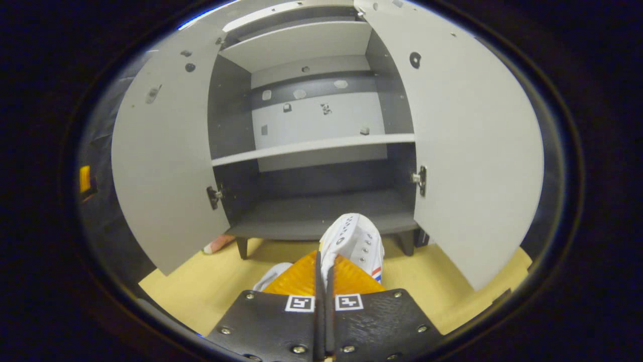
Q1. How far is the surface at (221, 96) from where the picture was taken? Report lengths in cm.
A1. About 37.1 centimeters

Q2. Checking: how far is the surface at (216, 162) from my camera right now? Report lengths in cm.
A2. About 33.6 centimeters

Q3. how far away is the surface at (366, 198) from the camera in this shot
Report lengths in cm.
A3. About 47.4 centimeters

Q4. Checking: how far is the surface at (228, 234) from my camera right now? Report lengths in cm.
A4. About 34.6 centimeters

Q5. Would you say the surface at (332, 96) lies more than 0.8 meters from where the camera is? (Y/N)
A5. N

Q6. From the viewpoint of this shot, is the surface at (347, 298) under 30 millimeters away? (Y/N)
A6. N

